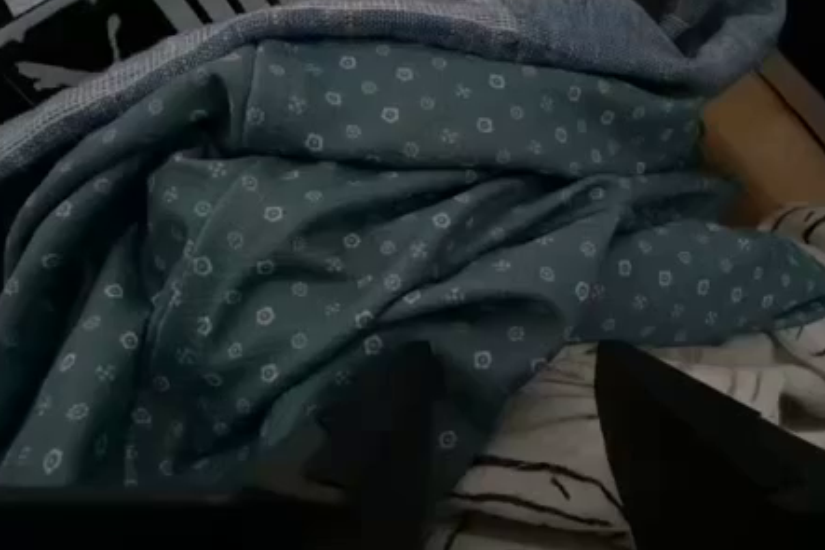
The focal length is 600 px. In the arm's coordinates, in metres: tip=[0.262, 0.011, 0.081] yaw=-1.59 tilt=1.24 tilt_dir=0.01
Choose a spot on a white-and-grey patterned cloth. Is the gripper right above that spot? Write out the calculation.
White-and-grey patterned cloth: at (824, 353)
Spot straight below the gripper: (511, 364)
Offset right in the picture ~ 0.096 m
Offset up in the picture ~ 0.048 m
Picture right, in the arm's axes = (cos(yaw), sin(yaw)) = (cos(-1.59), sin(-1.59)) = (-0.019, -1.000)
Picture up, in the arm's axes = (-sin(yaw), cos(yaw)) = (1.000, -0.019)
Move = offset right * picture right + offset up * picture up = 0.096 * (-0.019, -1.000) + 0.048 * (1.000, -0.019) = (0.046, -0.097) m
Goal = tip + move = (0.262, 0.011) + (0.046, -0.097) = (0.308, -0.086) m
Distance to move = sqrt(0.046**2 + (-0.097)**2) = 0.107 m
Lined up (within 0.02 m)? 0.107 >= 0.02, so no
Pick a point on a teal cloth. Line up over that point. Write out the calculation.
Teal cloth: at (412, 204)
Spot straight below the gripper: (511, 364)
Offset right in the picture ~ -0.017 m
Offset up in the picture ~ 0.024 m
Picture right, in the arm's axes = (cos(yaw), sin(yaw)) = (cos(-1.59), sin(-1.59)) = (-0.019, -1.000)
Picture up, in the arm's axes = (-sin(yaw), cos(yaw)) = (1.000, -0.019)
Move = offset right * picture right + offset up * picture up = -0.017 * (-0.019, -1.000) + 0.024 * (1.000, -0.019) = (0.024, 0.017) m
Goal = tip + move = (0.262, 0.011) + (0.024, 0.017) = (0.286, 0.028) m
Distance to move = sqrt(0.024**2 + 0.017**2) = 0.029 m
Lined up before the move (within 0.02 m)? 0.029 >= 0.02, so no
